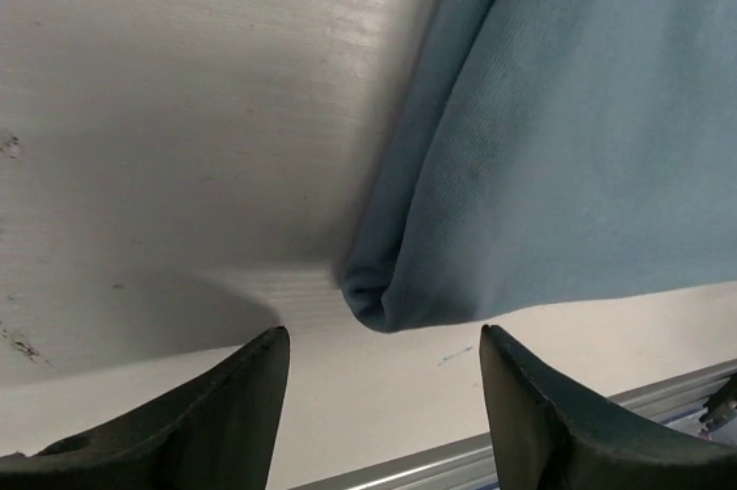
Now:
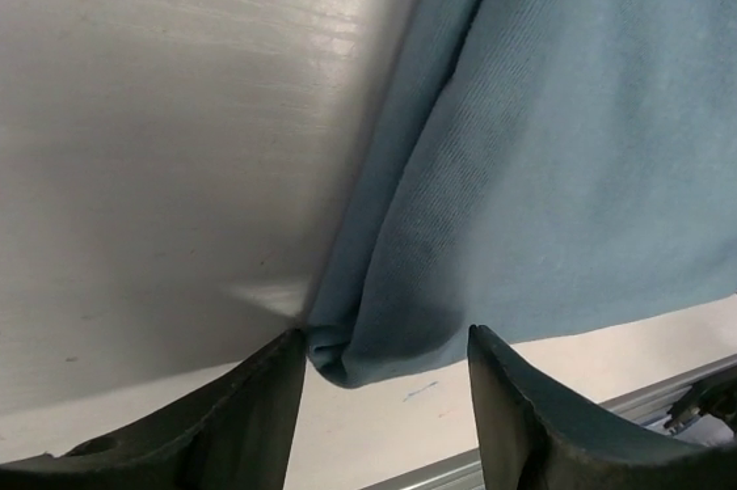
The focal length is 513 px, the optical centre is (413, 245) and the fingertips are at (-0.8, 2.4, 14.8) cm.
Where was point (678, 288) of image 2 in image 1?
[724, 256]
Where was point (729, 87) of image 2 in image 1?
out of view
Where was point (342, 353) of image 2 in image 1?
[382, 295]
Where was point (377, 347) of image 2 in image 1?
[412, 298]
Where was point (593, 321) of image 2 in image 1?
[635, 285]
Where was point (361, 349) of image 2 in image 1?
[398, 296]
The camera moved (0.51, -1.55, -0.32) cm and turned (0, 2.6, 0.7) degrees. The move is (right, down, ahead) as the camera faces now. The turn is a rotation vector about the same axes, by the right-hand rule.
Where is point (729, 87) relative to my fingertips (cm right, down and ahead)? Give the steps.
Match in image 1: out of view, so can't triangulate
Estimated depth ≈ 15.1 cm
Right of the camera = (x − centre x) × depth / focal length = (729 − 413) × 15.1 / 513 = 9.3 cm
Down from the camera = (y − centre y) × depth / focal length = (87 − 245) × 15.1 / 513 = -4.7 cm
From the fingertips = (right, down, depth) − fingertips = (9.3, -4.7, 15.1) − (-0.8, 2.4, 14.8) = (10.1, -7.1, 0.3) cm
Would closing now pinch that exact spot? no
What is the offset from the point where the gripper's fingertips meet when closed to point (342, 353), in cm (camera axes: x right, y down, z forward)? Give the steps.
Match in image 1: (382, 295)
Lens distortion: small
Without the rotation = (382, 295) rotated by (0, -2.6, -0.7) degrees = (359, 296)
Disparity in y = 296 − 353 = -57 px
Pixels from centre = 296 − 245 = 51 px
Depth = (focal length × move down − pixels from centre × move ahead) / disparity = (513 × (-1.55) − 51 × (-0.32)) / (-57) = (-795.15 − (-16.32)) / (-57) = -778.83 / (-57) = 13.7 cm
Right of the camera = (x − centre x) × depth / focal length = (342 − 413) × 13.7 / 513 = -1.9 cm
Down from the camera = (y − centre y) × depth / focal length = (353 − 245) × 13.7 / 513 = 2.9 cm
From the fingertips = (right, down, depth) − fingertips = (-1.9, 2.9, 13.7) − (-0.8, 2.4, 14.8) = (-1.1, 0.5, -1.1) cm
Would closing now pinch that exact spot? yes
